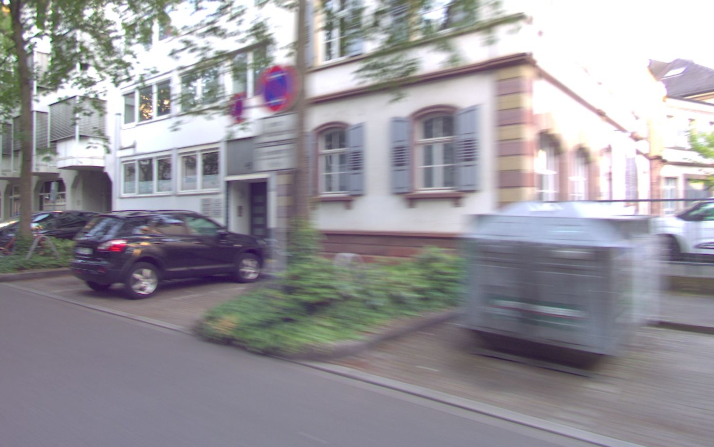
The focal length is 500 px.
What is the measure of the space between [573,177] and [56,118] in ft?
68.0

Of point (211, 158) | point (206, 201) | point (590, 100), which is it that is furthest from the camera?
point (211, 158)

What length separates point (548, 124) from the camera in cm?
1182

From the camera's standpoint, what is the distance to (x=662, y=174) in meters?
30.3

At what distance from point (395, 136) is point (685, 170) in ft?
91.0

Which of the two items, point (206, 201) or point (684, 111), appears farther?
point (684, 111)

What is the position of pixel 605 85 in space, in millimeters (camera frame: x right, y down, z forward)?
(7734, -4211, 16336)

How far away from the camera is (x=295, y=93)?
573cm

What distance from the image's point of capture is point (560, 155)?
43.7 ft

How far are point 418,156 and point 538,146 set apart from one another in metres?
2.61

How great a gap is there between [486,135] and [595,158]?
6.50 m

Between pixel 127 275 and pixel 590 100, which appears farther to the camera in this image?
pixel 590 100

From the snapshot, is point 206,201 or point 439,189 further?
point 206,201

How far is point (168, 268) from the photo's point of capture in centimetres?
915

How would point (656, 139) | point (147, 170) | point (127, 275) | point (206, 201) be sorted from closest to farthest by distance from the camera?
point (127, 275) < point (206, 201) < point (147, 170) < point (656, 139)

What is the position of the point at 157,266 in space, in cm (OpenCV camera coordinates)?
(-377, 79, 913)

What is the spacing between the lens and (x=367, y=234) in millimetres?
12599

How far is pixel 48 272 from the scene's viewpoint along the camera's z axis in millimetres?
11499

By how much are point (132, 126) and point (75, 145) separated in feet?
9.40

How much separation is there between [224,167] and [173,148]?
245 cm

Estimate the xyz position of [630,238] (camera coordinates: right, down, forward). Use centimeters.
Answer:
(247, 13, 483)

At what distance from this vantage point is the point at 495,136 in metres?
10.8

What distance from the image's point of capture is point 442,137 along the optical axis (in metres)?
11.7
